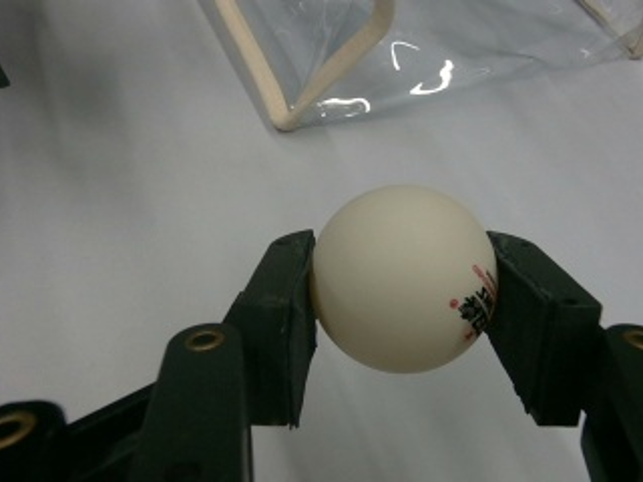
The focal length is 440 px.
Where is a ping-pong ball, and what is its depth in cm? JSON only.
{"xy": [400, 292], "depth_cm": 6.8}
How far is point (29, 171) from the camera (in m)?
0.179
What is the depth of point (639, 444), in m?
0.051
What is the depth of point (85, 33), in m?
0.221
